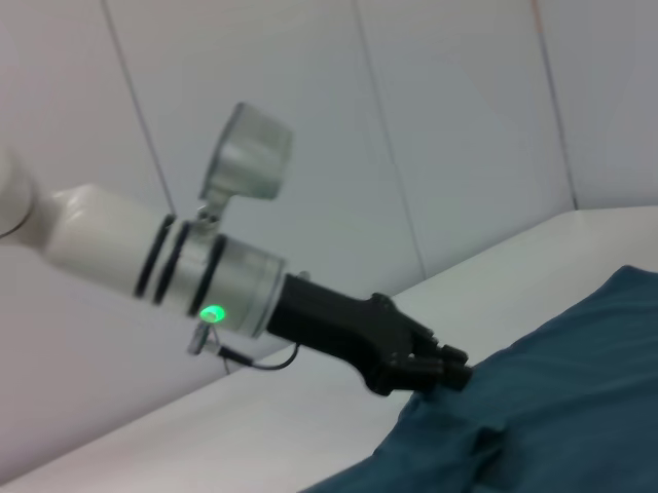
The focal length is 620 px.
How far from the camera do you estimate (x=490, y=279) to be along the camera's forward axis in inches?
38.57

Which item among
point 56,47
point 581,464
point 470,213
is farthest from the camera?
point 470,213

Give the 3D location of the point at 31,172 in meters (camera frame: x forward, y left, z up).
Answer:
(0.777, 0.375, 0.095)

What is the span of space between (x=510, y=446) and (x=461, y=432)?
40 mm

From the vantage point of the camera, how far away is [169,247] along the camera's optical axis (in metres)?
0.437

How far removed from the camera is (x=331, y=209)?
997 millimetres

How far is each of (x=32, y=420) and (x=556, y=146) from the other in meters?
1.021

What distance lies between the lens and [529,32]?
1.174 metres

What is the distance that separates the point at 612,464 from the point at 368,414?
25.8 cm

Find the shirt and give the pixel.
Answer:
(576,390)

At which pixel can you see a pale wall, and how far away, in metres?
[360, 123], 1.011 metres

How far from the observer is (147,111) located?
2.760 ft

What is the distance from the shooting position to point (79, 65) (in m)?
0.796

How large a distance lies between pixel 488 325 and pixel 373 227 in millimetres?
310

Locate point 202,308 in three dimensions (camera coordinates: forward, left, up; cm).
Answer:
(44.7, 9.5, -4.3)

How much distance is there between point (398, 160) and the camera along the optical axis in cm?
105.6

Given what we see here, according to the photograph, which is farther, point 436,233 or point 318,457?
point 436,233

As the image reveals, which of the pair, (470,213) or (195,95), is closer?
(195,95)

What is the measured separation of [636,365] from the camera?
580mm
